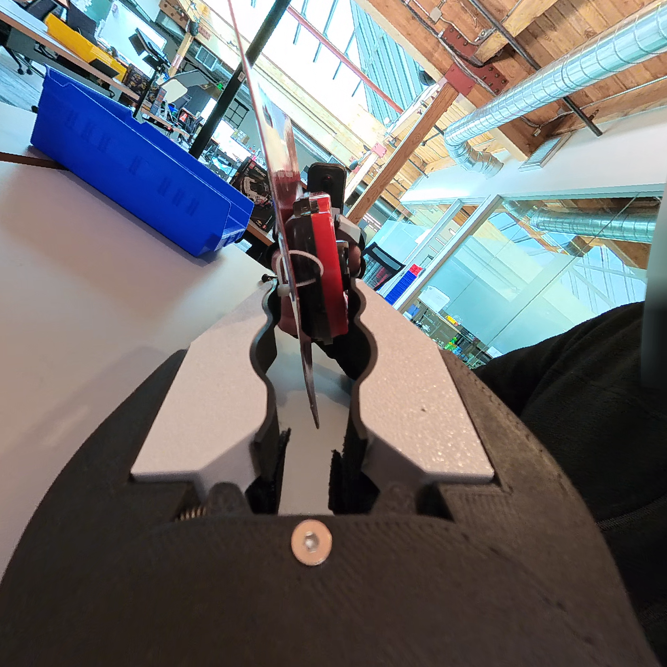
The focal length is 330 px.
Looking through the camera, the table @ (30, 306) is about 8.4 inches away.
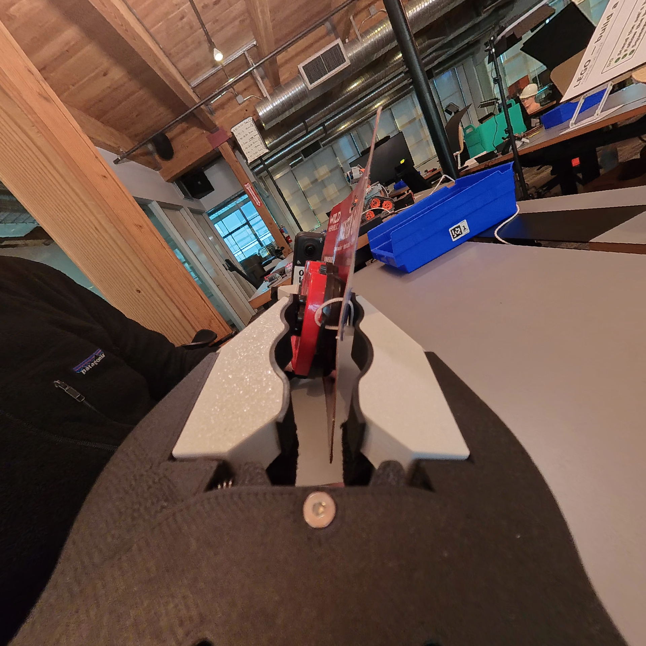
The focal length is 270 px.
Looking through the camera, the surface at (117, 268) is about 28.9 inches away.
